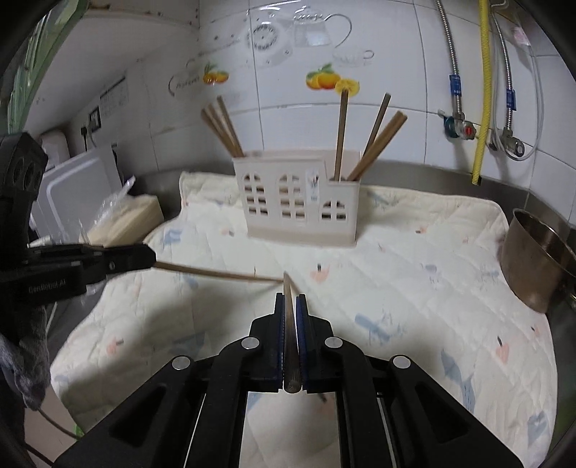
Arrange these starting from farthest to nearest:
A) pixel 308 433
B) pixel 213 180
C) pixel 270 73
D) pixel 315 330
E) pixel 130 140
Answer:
pixel 130 140, pixel 213 180, pixel 270 73, pixel 308 433, pixel 315 330

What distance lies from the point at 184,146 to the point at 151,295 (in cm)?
37.7

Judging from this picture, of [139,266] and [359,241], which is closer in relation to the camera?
[139,266]

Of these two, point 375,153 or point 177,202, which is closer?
point 375,153

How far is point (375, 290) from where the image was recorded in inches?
10.24

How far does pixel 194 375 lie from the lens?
0.203ft

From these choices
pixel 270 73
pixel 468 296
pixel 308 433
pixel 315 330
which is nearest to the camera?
pixel 315 330

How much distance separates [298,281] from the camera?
28.9 centimetres

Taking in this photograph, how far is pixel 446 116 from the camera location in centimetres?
28.6

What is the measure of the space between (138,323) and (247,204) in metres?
0.253

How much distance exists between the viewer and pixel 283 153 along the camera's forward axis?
1.148 feet

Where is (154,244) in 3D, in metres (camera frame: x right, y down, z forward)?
(-0.260, -0.001, 0.381)

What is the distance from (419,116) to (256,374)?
456 mm

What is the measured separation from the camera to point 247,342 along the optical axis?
3.04 inches

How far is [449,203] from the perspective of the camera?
346mm

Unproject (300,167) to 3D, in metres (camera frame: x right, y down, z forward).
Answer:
(0.018, -0.104, 0.289)

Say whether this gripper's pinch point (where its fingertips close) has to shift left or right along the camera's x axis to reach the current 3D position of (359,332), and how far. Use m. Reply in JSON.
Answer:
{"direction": "right", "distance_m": 0.075}

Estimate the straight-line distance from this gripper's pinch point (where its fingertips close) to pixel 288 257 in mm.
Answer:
208

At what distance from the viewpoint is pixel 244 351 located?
0.073 metres

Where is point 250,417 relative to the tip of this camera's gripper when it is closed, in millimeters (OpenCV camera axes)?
(-33, 112, 17)

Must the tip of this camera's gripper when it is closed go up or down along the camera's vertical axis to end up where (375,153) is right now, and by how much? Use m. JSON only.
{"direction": "up", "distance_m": 0.146}

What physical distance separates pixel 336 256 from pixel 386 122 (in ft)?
0.892

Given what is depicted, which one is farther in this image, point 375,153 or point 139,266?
point 375,153

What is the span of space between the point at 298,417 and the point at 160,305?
0.759 feet

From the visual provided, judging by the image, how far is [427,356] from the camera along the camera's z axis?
17.1 cm

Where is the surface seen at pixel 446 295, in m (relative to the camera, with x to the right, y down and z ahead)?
(0.209, 0.067, 0.230)

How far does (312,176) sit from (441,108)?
1.007ft
